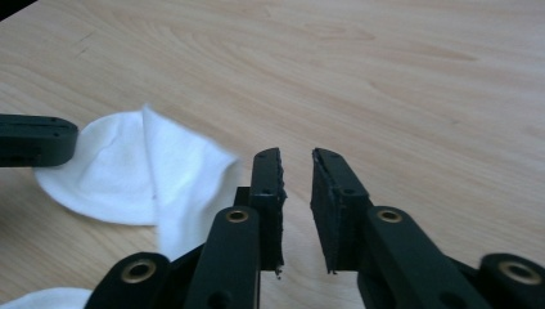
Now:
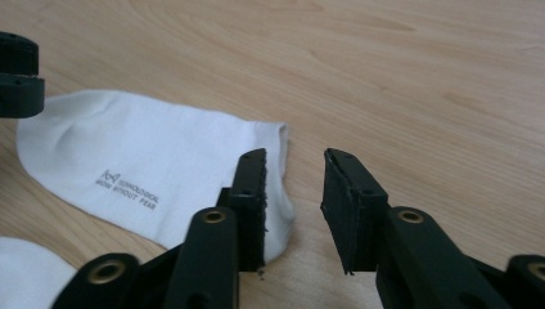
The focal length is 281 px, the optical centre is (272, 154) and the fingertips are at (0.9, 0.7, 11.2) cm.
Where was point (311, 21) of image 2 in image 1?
[364, 50]
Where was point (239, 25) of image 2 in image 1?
[289, 54]
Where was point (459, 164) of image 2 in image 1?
out of view
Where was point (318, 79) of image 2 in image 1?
[382, 111]
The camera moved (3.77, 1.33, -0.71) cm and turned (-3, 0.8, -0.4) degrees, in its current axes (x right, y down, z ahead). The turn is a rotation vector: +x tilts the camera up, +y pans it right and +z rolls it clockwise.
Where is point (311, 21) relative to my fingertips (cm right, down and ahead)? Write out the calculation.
In image 1: (364, 50)
Lens distortion: small
Corrected for the turn = (364, 50) rotated by (3, -0.8, 0.4) degrees = (362, 34)
Disparity in x = 362 - 311 = 51 px
Pixels from centre = 362 - 272 = 90 px
Depth = (focal length * move right - pixels from centre * move ahead) / disparity = (281 * 3.77 - 90 * (-0.71)) / 51 = (1059.37 - (-63.9)) / 51 = 1123.27 / 51 = 22.0 cm
Right of the camera = (x - centre x) * depth / focal length = (311 - 272) * 22.0 / 281 = 3.1 cm
Down from the camera = (y - centre y) * depth / focal length = (21 - 154) * 22.0 / 281 = -10.4 cm
From the fingertips = (right, down, depth) - fingertips = (3.1, -10.4, 22.0) - (0.9, 0.7, 11.2) = (2.2, -11.1, 10.8) cm
Between the fingers? no
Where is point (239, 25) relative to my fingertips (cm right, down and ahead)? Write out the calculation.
In image 1: (289, 54)
Lens distortion: small
Corrected for the turn = (289, 54) rotated by (3, -0.8, 0.4) degrees = (286, 37)
Disparity in x = 286 - 239 = 47 px
Pixels from centre = 286 - 272 = 14 px
Depth = (focal length * move right - pixels from centre * move ahead) / disparity = (281 * 3.77 - 14 * (-0.71)) / 47 = (1059.37 - (-9.94)) / 47 = 1069.31 / 47 = 22.8 cm
Right of the camera = (x - centre x) * depth / focal length = (239 - 272) * 22.8 / 281 = -2.7 cm
Down from the camera = (y - centre y) * depth / focal length = (25 - 154) * 22.8 / 281 = -10.5 cm
From the fingertips = (right, down, depth) - fingertips = (-2.7, -10.5, 22.8) - (0.9, 0.7, 11.2) = (-3.6, -11.2, 11.6) cm
Between the fingers? no
